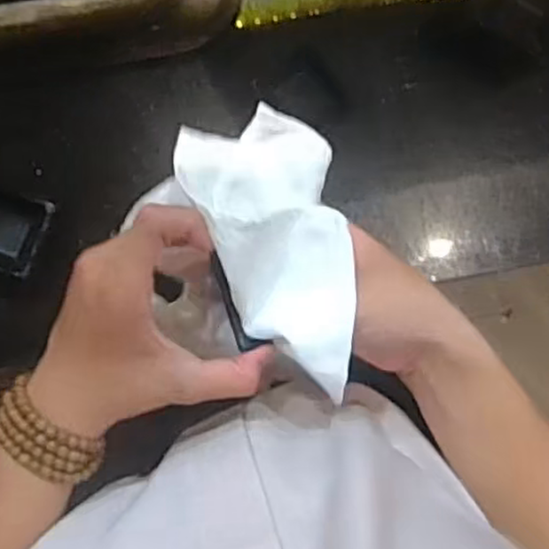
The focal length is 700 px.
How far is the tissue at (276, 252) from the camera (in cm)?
39.5
